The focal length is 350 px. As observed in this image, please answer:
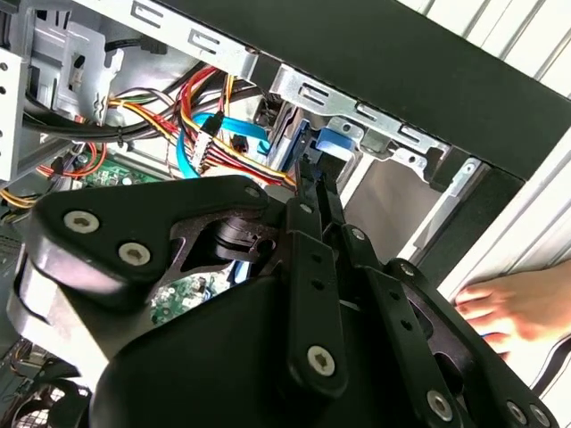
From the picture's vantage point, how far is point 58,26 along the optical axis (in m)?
0.265

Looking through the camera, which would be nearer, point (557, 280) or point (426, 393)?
point (426, 393)

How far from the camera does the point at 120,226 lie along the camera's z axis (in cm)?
7.4

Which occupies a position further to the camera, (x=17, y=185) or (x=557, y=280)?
(x=557, y=280)

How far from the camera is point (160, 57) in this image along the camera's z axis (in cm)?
28.7

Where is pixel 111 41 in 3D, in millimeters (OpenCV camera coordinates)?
(-136, -135, 275)

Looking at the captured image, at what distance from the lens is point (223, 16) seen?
0.125 m

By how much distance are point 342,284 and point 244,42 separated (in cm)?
9.3

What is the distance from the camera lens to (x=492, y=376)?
87 mm

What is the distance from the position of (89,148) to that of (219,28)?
0.231 m

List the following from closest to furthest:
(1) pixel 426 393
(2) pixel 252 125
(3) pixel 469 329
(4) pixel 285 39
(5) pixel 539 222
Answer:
(1) pixel 426 393 < (3) pixel 469 329 < (4) pixel 285 39 < (2) pixel 252 125 < (5) pixel 539 222

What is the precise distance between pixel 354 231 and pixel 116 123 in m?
0.264

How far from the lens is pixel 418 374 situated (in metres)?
0.072

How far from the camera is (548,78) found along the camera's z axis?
1.001 feet

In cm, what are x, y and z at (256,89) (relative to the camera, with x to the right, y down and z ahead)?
(-1.9, -8.2, 23.5)

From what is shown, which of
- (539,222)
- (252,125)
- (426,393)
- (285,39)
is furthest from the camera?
(539,222)

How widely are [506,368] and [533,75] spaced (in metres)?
0.309

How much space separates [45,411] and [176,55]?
0.360 meters

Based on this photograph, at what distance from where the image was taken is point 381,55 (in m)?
0.132

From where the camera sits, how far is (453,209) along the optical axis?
0.168 m

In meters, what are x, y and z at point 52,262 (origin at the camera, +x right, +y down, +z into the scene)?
(-0.044, 0.010, 0.066)

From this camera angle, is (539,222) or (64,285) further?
(539,222)

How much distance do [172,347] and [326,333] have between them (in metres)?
0.029
